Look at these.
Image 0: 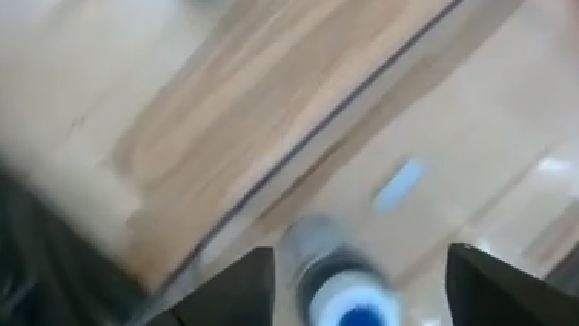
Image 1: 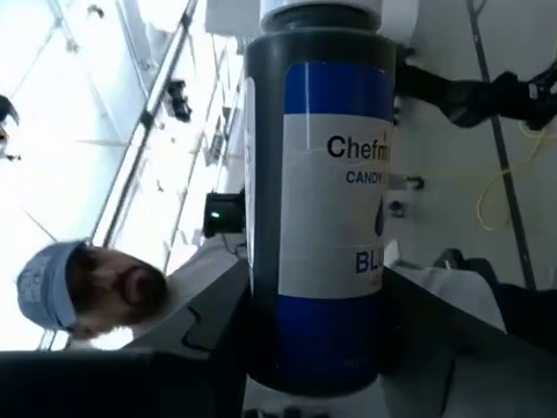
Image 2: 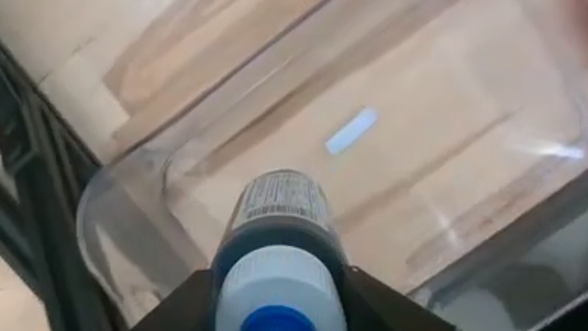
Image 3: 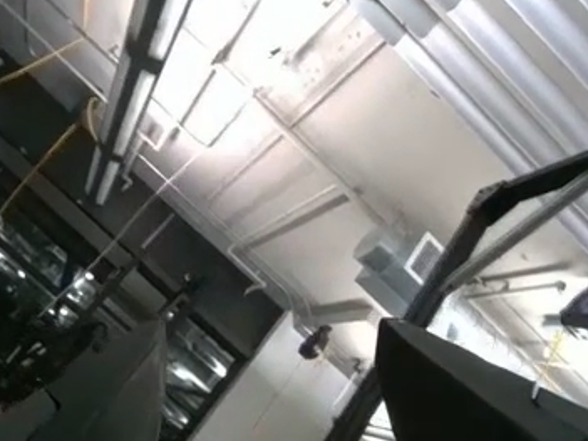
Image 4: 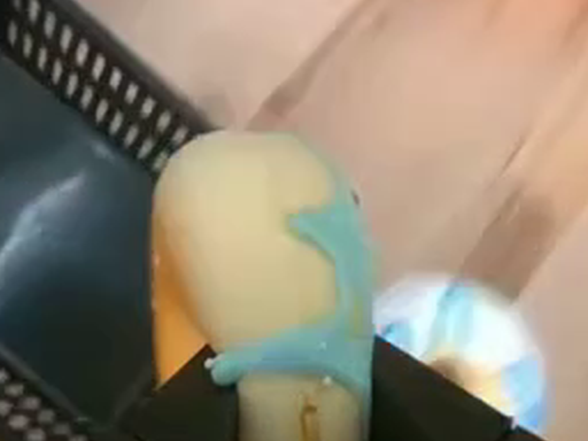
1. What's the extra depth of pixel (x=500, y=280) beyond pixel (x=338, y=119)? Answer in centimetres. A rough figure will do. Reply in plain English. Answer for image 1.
From the viewpoint, pixel (x=500, y=280) is farther than pixel (x=338, y=119) by approximately 206 cm.
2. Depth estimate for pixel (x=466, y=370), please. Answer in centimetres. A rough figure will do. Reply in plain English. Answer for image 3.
The camera depth at pixel (x=466, y=370) is 8 cm.
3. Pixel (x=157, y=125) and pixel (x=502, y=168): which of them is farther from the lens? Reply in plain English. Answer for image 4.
When pixel (x=157, y=125) and pixel (x=502, y=168) are compared by camera distance, the farther is pixel (x=502, y=168).
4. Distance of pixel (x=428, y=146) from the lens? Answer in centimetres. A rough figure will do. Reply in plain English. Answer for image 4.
From the lens, pixel (x=428, y=146) is about 31 cm away.
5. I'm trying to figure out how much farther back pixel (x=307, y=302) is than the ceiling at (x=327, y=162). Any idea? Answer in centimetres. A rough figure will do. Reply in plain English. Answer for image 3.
Along the optical axis, pixel (x=307, y=302) is offset behind the ceiling at (x=327, y=162) by 147 cm.
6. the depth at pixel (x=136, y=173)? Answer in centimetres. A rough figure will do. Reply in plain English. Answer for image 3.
The photo places pixel (x=136, y=173) at a depth of 463 cm.
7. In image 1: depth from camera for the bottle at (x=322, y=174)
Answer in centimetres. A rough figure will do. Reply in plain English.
The bottle at (x=322, y=174) is at a depth of 8 cm.
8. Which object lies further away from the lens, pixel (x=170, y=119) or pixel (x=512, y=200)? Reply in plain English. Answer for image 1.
Of the two, pixel (x=170, y=119) and pixel (x=512, y=200), the farther is pixel (x=170, y=119).
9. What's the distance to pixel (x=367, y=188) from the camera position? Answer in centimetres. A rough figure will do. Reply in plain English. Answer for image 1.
The camera sees pixel (x=367, y=188) at a depth of 8 cm.
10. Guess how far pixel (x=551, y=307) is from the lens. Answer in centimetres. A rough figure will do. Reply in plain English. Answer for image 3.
The distance from the camera to pixel (x=551, y=307) is 343 cm.
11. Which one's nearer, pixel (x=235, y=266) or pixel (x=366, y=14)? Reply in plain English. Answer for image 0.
In the depth comparison of pixel (x=235, y=266) and pixel (x=366, y=14), the closer one is pixel (x=235, y=266).
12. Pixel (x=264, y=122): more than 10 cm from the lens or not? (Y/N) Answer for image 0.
Y
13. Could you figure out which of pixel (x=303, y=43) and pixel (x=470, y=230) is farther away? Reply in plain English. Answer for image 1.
Given pixel (x=303, y=43) and pixel (x=470, y=230), the farther one from the lens is pixel (x=470, y=230).
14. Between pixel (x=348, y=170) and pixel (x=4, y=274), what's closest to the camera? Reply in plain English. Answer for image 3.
For pixel (x=348, y=170) versus pixel (x=4, y=274), closer to the camera is pixel (x=348, y=170).
